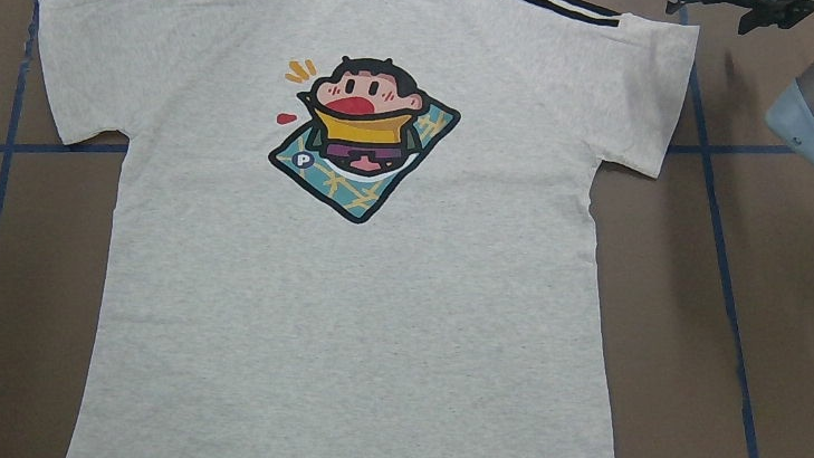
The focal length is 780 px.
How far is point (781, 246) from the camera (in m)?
0.861
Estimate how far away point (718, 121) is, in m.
0.919
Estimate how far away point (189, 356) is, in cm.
80.9
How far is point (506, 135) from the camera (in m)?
0.904
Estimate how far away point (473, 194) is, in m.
0.877
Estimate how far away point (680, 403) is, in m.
0.798
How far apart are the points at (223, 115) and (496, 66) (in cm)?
32.8
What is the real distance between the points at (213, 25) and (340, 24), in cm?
15.4
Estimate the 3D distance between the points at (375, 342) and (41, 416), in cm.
34.6
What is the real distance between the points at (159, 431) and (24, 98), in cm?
43.0
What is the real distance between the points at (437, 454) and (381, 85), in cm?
42.9
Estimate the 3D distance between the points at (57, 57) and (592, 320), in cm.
68.8
